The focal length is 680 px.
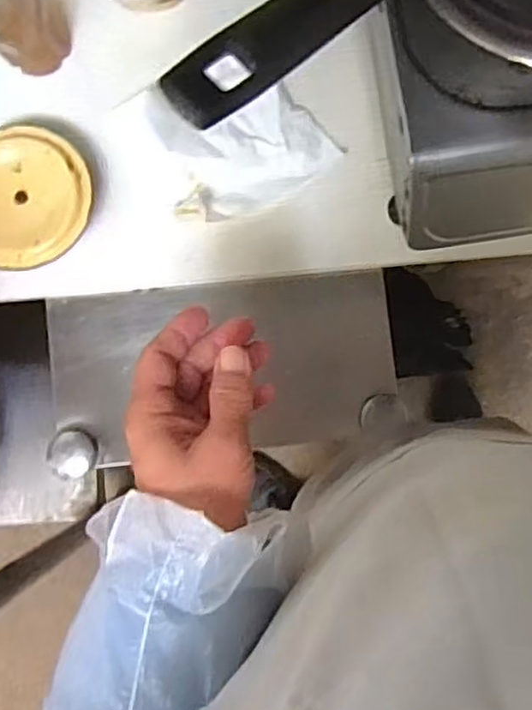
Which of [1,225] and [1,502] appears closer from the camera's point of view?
[1,225]

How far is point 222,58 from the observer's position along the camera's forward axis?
28.1cm

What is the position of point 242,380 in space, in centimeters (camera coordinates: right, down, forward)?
(-1.1, 1.2, 37.4)

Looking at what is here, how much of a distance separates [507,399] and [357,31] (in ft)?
3.294

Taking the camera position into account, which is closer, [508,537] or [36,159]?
[508,537]

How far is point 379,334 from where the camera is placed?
22.94 inches

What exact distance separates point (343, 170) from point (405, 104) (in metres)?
0.112

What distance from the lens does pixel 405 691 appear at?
20.4 centimetres

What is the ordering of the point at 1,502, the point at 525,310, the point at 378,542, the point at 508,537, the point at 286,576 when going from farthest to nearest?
the point at 525,310
the point at 1,502
the point at 286,576
the point at 378,542
the point at 508,537

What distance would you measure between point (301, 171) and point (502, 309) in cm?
94.5

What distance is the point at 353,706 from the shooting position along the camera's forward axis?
0.693ft

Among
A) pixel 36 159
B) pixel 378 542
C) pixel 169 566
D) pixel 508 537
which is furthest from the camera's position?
pixel 36 159

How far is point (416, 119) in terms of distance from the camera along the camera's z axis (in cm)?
45.5

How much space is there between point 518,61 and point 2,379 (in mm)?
1060

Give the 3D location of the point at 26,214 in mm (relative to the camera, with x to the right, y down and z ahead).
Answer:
(-191, -116, 566)

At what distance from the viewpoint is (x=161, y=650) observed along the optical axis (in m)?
0.332

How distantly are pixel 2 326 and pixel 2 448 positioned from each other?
21.3 cm

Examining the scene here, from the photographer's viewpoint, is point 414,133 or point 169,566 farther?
point 414,133

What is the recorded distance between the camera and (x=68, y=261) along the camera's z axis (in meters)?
0.613

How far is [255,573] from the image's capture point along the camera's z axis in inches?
13.42

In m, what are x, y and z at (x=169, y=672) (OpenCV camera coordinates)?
(-0.043, 0.146, 0.333)

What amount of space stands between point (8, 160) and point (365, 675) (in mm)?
481

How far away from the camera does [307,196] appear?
1.850 ft
